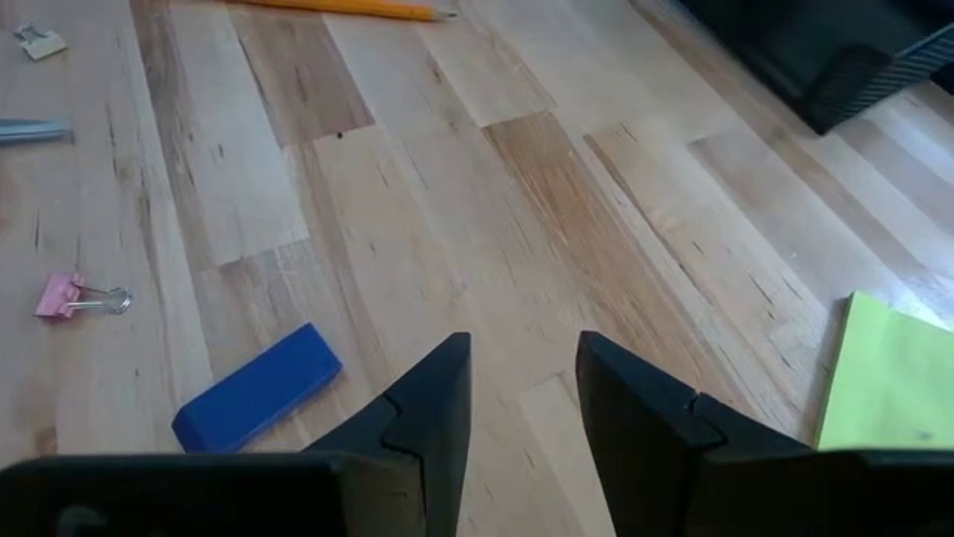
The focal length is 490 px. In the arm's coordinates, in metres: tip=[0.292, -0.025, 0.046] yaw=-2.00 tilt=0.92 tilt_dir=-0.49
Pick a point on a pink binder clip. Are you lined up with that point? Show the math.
Pink binder clip: pixel (82, 299)
Where the gripper would land, going straight down: (504, 422)
Gap right in the image ≈ -0.145 m
Gap up in the image ≈ 0.036 m
Image right, in the arm's axes = (cos(yaw), sin(yaw)) = (cos(-2.00), sin(-2.00)) = (-0.416, -0.909)
Image up, in the arm's axes = (-sin(yaw), cos(yaw)) = (0.909, -0.416)
Move = gap right × image right + gap up × image up = -0.145 × (-0.416, -0.909) + 0.036 × (0.909, -0.416) = (0.093, 0.117) m
Target = tip + move = (0.292, -0.025) + (0.093, 0.117) = (0.385, 0.092) m
Distance to move = √(0.093² + 0.117²) = 0.149 m
Lined up (within 0.02 m)? 0.149 ≥ 0.02, so no
